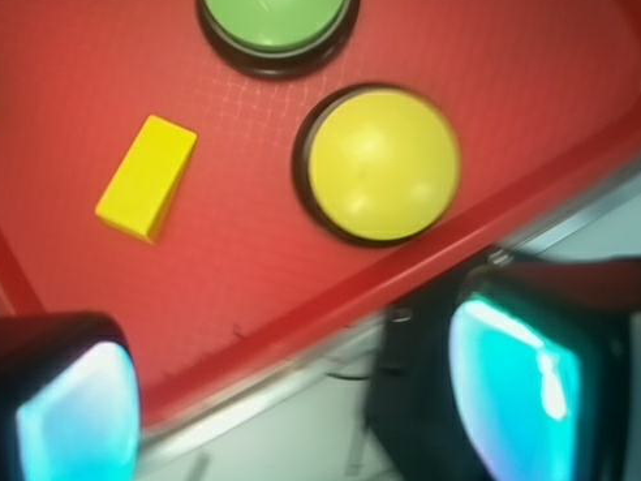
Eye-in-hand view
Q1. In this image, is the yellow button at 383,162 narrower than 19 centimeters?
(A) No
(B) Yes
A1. (B) Yes

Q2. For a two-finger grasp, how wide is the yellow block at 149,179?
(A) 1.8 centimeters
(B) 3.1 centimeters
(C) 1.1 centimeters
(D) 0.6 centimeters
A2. (B) 3.1 centimeters

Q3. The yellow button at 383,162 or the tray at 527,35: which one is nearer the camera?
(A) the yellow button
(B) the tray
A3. (A) the yellow button

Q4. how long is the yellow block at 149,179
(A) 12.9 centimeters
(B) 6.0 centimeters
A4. (B) 6.0 centimeters

